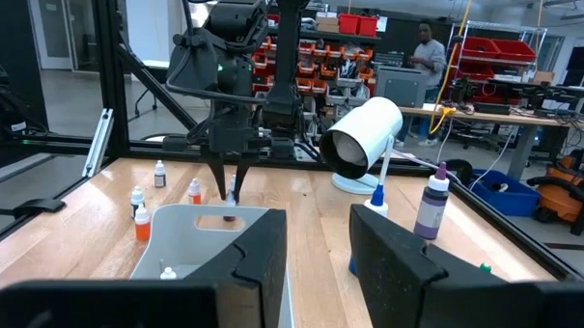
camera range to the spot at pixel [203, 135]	0.43 m
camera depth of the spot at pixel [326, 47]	2.05 m
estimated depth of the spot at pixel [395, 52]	3.47 m
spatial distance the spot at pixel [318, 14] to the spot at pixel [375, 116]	1.70 m
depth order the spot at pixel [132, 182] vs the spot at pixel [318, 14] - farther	the spot at pixel [318, 14]
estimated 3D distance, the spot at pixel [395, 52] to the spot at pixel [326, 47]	1.75 m
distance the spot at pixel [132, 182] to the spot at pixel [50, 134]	0.32 m
